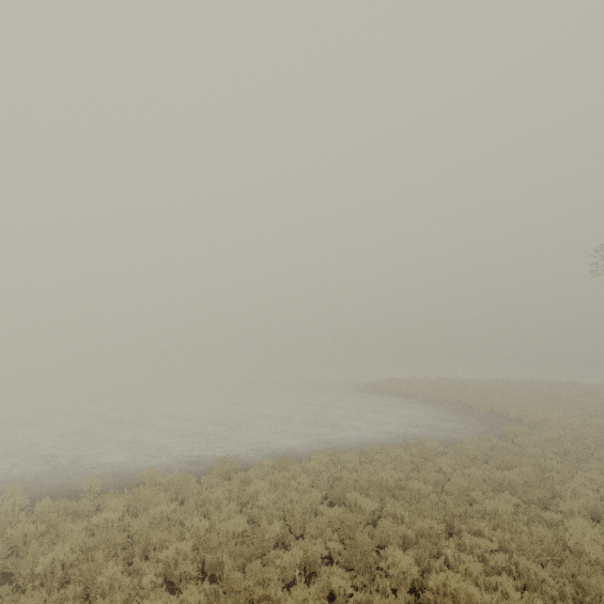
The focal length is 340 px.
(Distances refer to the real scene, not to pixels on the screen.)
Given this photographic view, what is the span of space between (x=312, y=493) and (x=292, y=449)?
4922 millimetres

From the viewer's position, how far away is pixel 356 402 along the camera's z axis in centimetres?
2379

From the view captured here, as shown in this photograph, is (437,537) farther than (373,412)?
No

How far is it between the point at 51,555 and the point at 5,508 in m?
2.93

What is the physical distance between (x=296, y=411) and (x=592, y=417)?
16617 millimetres

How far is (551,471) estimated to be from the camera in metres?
11.0

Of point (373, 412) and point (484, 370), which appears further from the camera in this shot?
point (484, 370)

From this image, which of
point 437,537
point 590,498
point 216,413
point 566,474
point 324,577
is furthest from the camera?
point 216,413

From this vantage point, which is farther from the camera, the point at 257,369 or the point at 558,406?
the point at 257,369

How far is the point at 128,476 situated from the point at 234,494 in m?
4.34

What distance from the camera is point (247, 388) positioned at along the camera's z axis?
28.8 meters

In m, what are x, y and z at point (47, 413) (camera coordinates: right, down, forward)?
(-14.28, 6.37, 19.04)

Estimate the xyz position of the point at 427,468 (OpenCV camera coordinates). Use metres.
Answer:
(4.10, 5.54, 10.99)

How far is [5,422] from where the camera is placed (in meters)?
17.0

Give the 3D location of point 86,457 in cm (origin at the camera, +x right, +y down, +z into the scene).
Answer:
(-789, 575, 1233)

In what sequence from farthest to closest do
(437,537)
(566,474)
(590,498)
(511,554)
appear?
(566,474)
(590,498)
(437,537)
(511,554)

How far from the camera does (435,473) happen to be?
10.4m

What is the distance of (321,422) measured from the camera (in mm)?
18107

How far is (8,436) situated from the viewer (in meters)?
14.7

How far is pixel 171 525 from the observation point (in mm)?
7129
